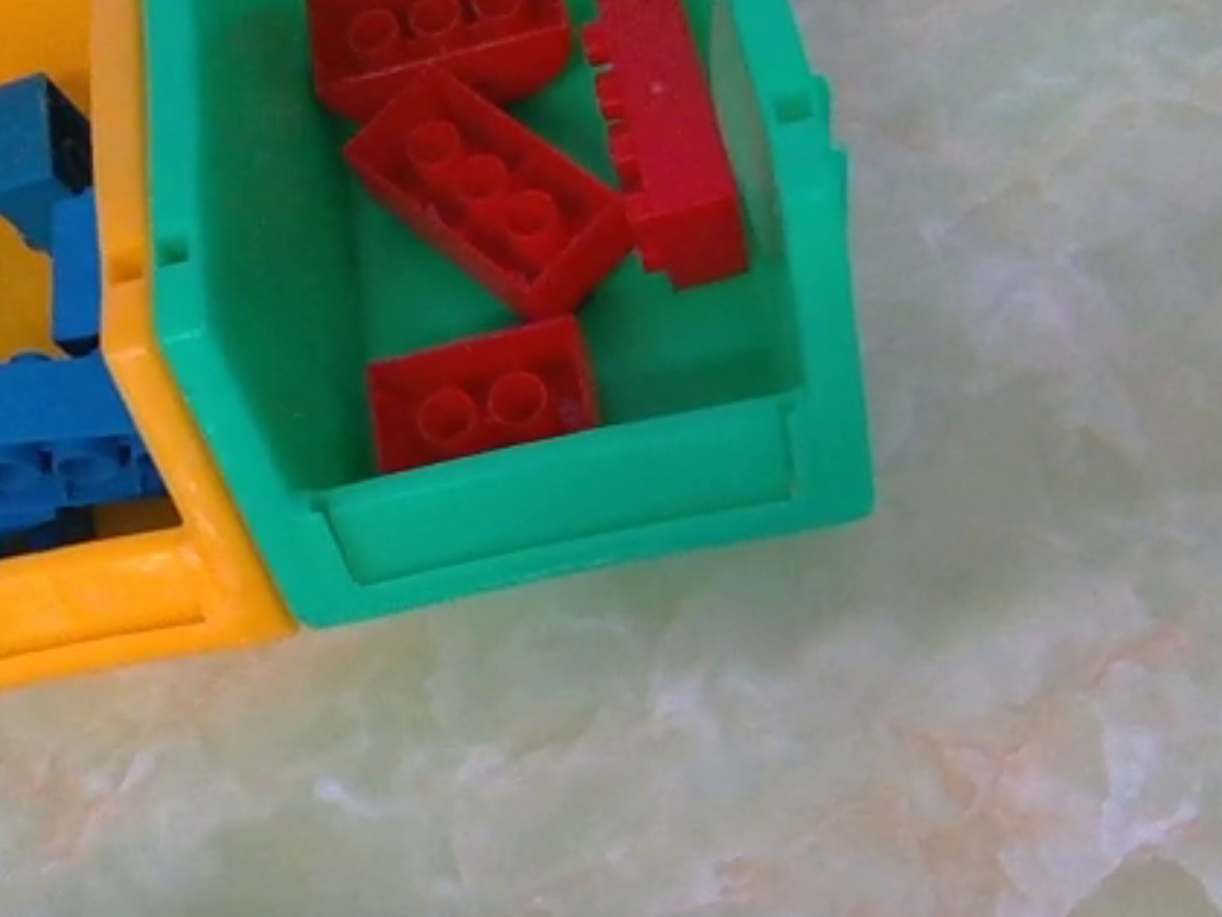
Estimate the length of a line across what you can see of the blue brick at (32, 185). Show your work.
Physical size ≈ 4.0 cm
Edge pixels: (27, 77), (36, 249)
Size in the image = √((36 − 27)² + (249 − 77)²) = 172 px
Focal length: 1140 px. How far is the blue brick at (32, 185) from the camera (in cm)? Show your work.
Depth = focal length × physical size / size in the image = 1140 × 4.0 / 172 = 26.5 cm
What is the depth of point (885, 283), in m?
0.268
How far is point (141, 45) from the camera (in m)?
0.218
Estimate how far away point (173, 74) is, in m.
0.212
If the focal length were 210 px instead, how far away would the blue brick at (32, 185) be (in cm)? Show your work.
Depth = focal length × physical size / size in the image = 210 × 4.0 / 172 = 4.9 cm
